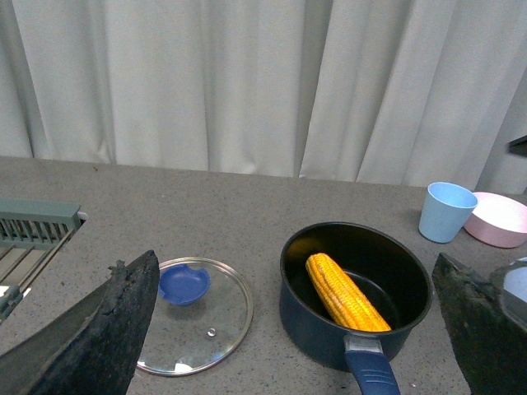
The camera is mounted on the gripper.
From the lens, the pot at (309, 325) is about 0.33 m away.
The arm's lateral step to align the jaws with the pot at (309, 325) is 0.04 m right.
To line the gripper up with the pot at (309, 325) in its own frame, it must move 0.21 m down.
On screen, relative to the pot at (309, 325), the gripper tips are higher.
